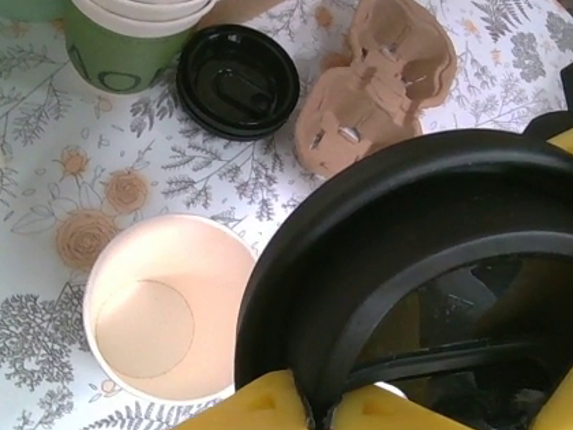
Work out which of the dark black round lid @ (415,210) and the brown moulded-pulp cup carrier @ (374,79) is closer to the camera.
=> It's the dark black round lid.
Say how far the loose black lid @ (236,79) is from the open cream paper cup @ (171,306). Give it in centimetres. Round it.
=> It comes to 18 centimetres.
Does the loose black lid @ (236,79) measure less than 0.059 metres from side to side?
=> No.
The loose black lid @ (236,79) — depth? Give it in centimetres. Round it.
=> Maybe 41 centimetres.
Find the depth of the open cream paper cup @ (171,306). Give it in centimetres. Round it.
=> The open cream paper cup @ (171,306) sits about 35 centimetres away.
